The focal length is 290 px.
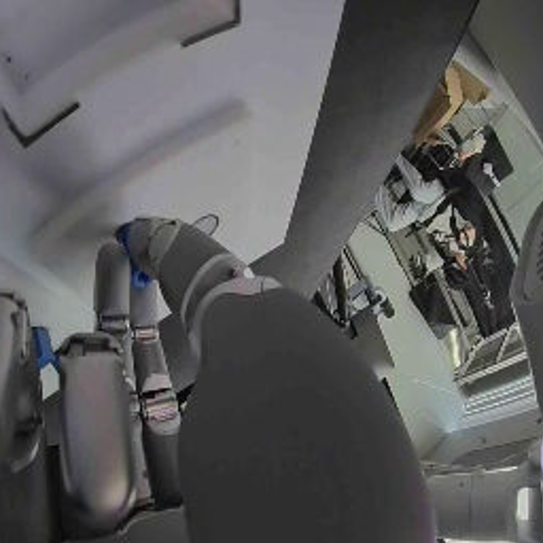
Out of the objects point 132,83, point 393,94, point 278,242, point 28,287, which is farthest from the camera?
point 278,242

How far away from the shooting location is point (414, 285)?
3.271 metres

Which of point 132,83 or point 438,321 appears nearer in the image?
point 132,83

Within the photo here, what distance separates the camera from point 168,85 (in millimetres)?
94

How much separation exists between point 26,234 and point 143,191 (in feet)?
0.177

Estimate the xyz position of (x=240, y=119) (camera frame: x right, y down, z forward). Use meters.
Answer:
(-0.012, -0.056, 0.125)

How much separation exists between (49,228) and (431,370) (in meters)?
3.918

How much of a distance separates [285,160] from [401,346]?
3.607 metres

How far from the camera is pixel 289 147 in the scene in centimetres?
17.2

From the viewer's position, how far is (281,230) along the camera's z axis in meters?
0.262

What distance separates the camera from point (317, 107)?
159 millimetres

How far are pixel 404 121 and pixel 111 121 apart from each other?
25.0cm

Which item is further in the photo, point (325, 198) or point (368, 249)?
point (368, 249)

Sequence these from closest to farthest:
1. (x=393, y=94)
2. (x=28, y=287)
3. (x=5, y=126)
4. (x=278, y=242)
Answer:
(x=5, y=126)
(x=28, y=287)
(x=393, y=94)
(x=278, y=242)

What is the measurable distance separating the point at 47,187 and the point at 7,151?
0.073ft

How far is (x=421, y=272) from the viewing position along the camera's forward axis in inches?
124.82

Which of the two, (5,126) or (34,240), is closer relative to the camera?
(5,126)

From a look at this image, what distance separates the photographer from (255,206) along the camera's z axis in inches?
7.83

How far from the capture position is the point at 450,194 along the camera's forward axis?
2387mm

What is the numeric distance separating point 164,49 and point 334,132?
15.5 centimetres

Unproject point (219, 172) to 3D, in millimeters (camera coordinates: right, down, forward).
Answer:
(-25, -40, 141)

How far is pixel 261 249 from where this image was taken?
0.264m

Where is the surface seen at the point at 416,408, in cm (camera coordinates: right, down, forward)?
(188.6, 127.3, 322.0)
